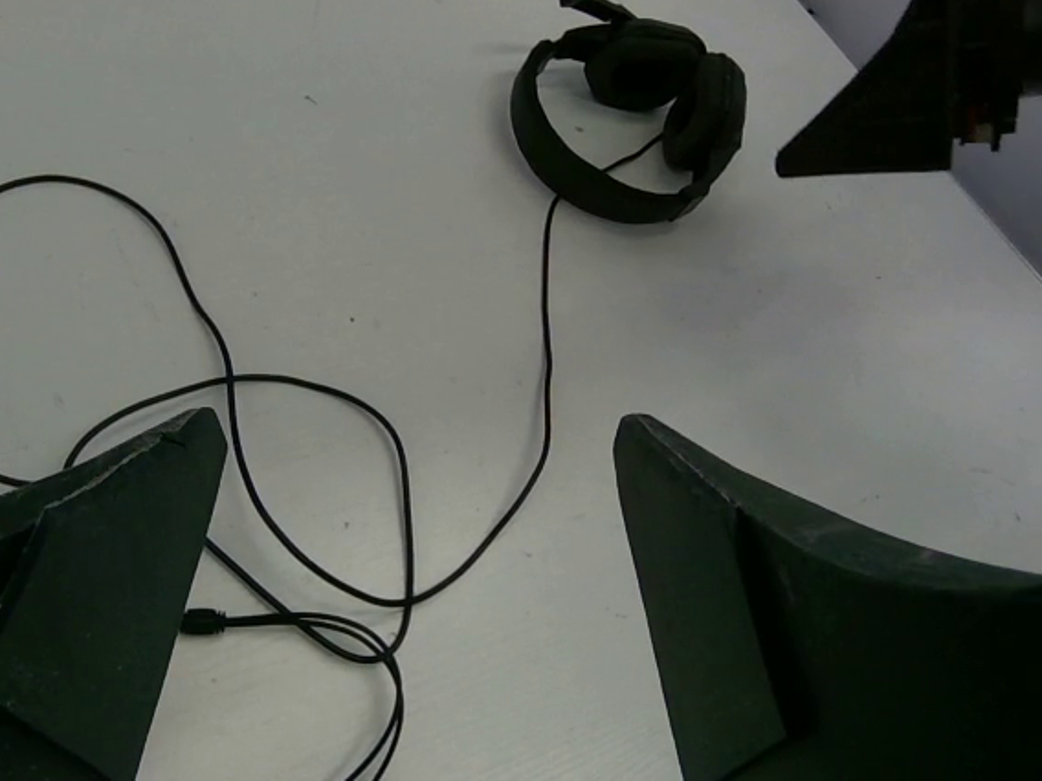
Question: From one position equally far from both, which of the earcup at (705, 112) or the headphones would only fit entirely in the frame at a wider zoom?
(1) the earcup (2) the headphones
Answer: (2)

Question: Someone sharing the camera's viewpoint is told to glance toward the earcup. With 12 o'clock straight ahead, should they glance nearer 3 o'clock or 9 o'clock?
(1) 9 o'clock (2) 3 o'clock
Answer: (2)

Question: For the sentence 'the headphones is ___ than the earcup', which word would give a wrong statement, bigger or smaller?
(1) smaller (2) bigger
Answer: (1)

